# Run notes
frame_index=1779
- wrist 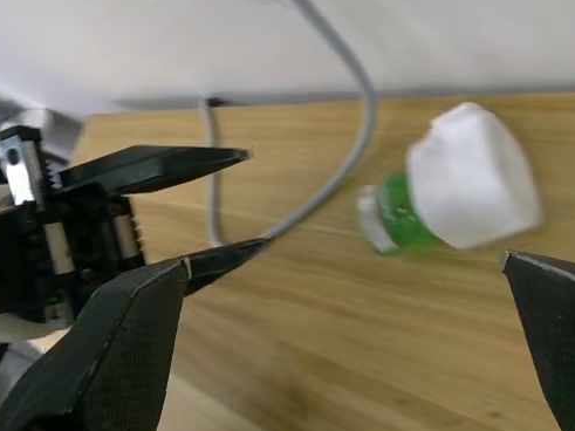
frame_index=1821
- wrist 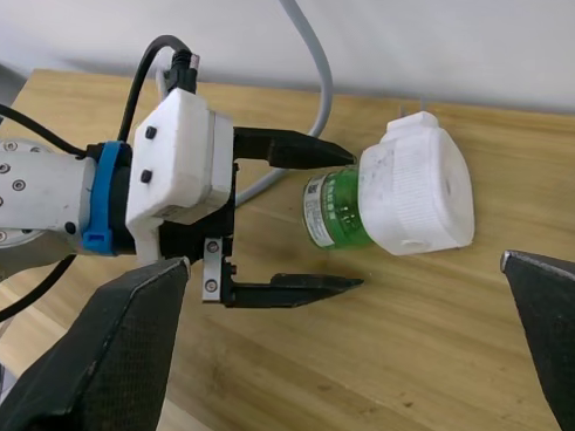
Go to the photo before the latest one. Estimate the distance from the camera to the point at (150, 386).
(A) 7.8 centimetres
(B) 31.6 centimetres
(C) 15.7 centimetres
A
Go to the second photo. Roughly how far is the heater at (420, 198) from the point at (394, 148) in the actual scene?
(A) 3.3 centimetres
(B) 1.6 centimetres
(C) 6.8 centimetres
A
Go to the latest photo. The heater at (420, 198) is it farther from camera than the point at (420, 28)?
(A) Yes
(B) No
B
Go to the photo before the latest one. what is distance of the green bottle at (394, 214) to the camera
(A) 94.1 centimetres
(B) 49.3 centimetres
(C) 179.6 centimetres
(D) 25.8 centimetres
D
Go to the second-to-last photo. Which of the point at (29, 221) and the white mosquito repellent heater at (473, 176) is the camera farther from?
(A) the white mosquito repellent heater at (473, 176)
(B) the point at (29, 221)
A
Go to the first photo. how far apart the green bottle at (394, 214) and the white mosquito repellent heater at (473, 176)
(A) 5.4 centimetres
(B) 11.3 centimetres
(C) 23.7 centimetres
A
